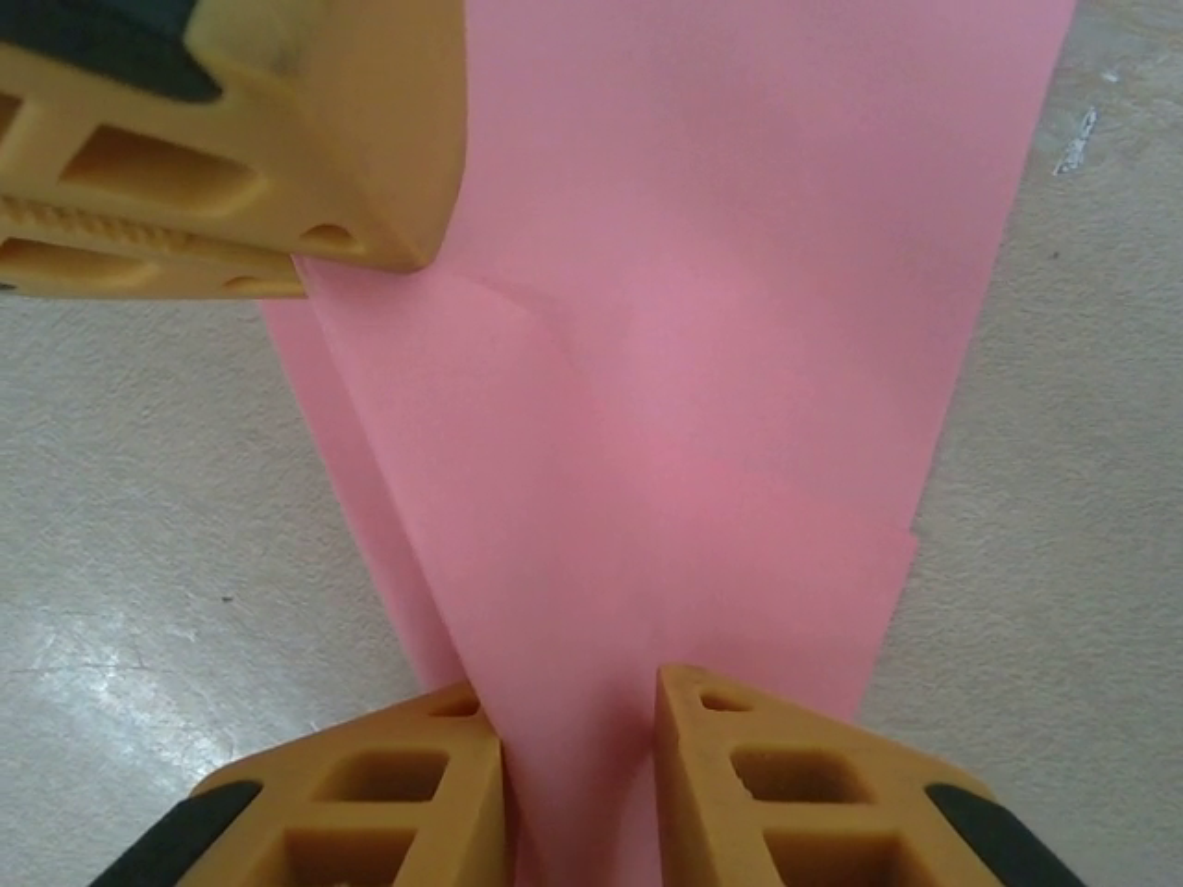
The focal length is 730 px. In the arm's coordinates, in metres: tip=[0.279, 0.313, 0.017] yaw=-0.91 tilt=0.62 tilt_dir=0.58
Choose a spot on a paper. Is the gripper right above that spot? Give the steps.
Paper: at (625, 438)
Spot straight below the gripper: (592, 701)
Offset right in the image ≈ 0.004 m
Offset up in the image ≈ 0.035 m
Image right, in the arm's axes = (cos(yaw), sin(yaw)) = (cos(-0.91), sin(-0.91)) = (0.614, -0.790)
Image up, in the arm's axes = (-sin(yaw), cos(yaw)) = (0.790, 0.614)
Move = offset right × image right + offset up × image up = 0.004 × (0.614, -0.790) + 0.035 × (0.790, 0.614) = (0.030, 0.018) m
Target = tip + move = (0.279, 0.313) + (0.030, 0.018) = (0.309, 0.331) m
Length of the move = √(0.030² + 0.018²) = 0.035 m
Lined up (within 0.02 m)? 0.035 ≥ 0.02, so no
